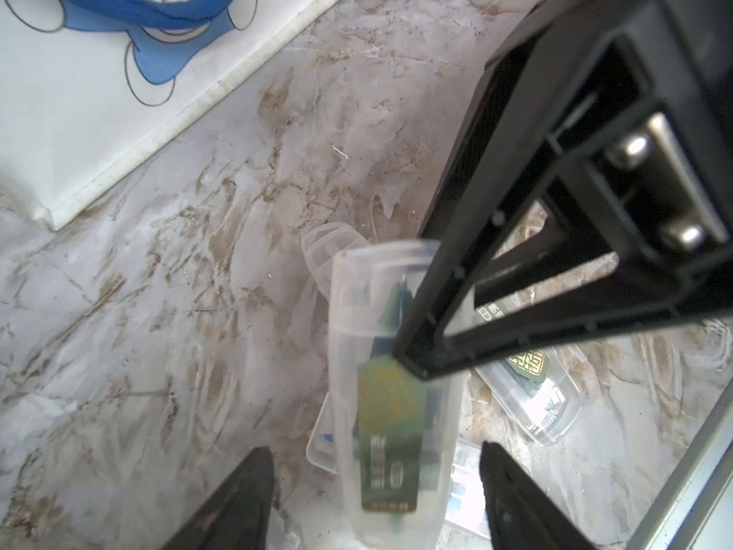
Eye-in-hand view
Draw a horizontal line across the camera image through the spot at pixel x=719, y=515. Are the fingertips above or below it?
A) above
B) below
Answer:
A
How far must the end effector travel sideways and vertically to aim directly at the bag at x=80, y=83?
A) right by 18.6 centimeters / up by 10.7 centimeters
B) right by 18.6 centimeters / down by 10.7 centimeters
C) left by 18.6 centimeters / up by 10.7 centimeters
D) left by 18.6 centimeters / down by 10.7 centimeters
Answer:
C
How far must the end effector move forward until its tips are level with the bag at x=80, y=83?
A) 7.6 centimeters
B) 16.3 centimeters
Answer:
B
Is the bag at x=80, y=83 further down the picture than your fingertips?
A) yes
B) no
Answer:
B
